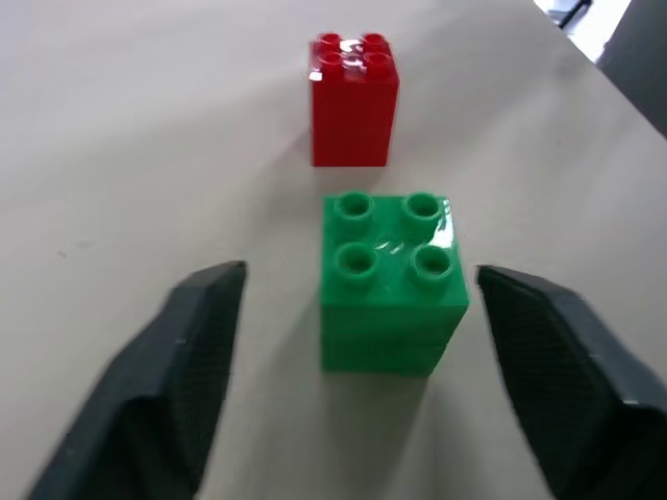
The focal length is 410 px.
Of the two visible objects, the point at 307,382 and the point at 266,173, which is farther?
the point at 266,173

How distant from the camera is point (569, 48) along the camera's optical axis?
0.742 ft

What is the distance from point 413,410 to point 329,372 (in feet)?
0.077

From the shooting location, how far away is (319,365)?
0.110 metres

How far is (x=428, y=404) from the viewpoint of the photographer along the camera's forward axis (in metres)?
0.103

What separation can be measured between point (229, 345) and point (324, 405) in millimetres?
30

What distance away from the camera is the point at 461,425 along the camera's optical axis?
9.9 centimetres

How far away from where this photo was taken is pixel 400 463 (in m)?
0.096

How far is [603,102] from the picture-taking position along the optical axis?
192 mm

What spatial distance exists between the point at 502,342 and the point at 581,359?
0.092 feet

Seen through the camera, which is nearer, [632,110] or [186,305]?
[186,305]

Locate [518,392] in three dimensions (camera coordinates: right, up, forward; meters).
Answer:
(0.038, -0.029, 0.083)

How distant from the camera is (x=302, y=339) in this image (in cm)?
11.4

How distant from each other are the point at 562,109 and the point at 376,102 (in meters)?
0.099

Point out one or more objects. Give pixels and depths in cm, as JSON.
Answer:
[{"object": "red cube", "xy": [354, 101], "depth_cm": 14.8}]

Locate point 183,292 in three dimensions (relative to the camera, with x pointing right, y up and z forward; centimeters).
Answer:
(-2.8, -0.8, 7.8)

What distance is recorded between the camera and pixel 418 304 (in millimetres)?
85

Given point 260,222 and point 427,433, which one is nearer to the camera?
point 427,433
